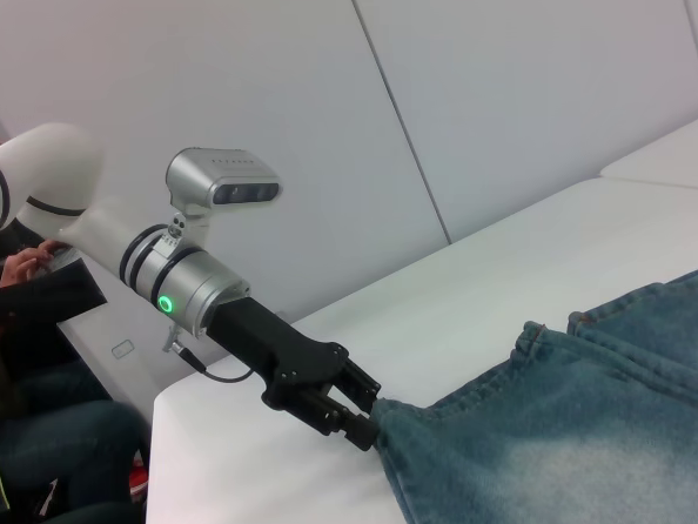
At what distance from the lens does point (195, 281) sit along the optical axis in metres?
0.495

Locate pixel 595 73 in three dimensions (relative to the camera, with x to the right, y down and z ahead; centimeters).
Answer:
(30.6, -23.5, 89.0)

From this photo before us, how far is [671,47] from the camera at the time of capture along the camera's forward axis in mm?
903

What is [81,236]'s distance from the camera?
0.518 metres

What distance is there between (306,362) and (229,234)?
0.383 m

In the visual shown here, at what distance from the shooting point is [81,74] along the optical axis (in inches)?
29.67

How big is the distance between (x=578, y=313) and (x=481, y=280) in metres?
0.196

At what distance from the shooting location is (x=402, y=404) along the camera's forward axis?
52.6 centimetres

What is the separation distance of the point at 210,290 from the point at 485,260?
0.384m

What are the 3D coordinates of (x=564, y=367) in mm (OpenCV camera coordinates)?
(149, 73, 490)

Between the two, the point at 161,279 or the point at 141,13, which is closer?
the point at 161,279

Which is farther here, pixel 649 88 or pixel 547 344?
pixel 649 88

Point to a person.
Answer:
[27,340]

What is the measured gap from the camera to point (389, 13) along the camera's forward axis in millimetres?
814

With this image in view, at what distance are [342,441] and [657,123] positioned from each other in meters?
0.639

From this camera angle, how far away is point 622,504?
0.363 meters

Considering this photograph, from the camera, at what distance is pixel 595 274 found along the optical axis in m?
0.632
